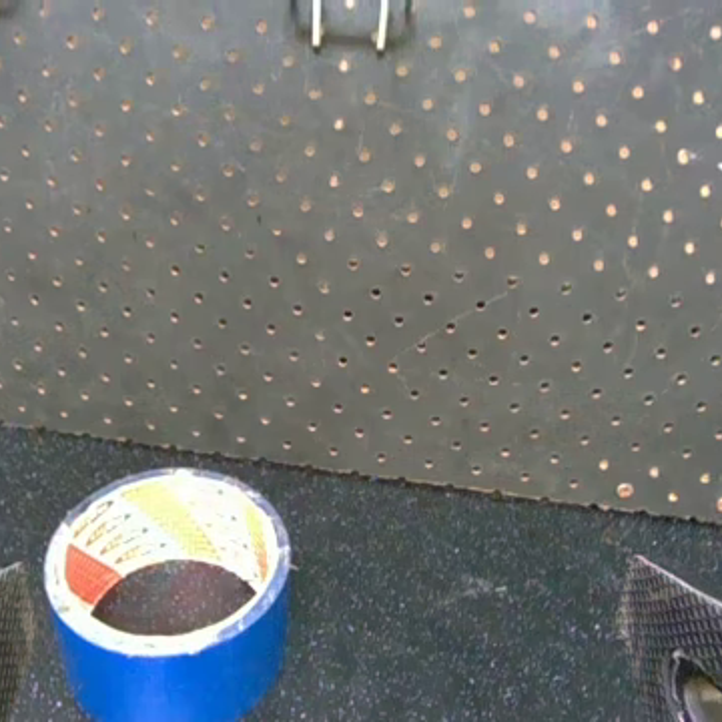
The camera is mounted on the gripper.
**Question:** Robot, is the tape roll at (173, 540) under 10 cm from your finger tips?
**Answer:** No.

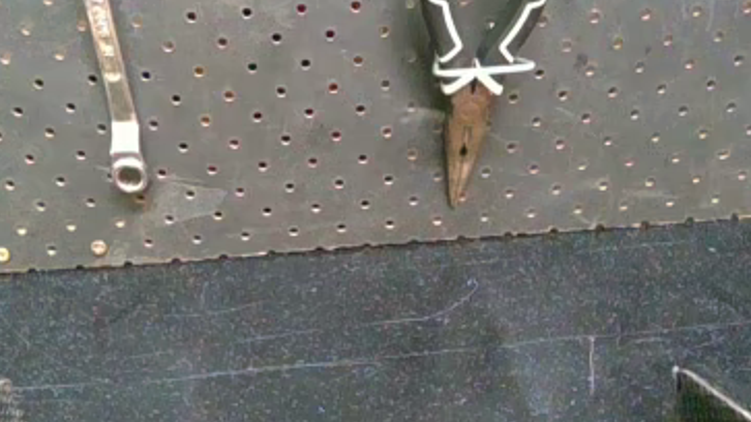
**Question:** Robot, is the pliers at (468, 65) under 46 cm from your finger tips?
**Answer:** Yes.

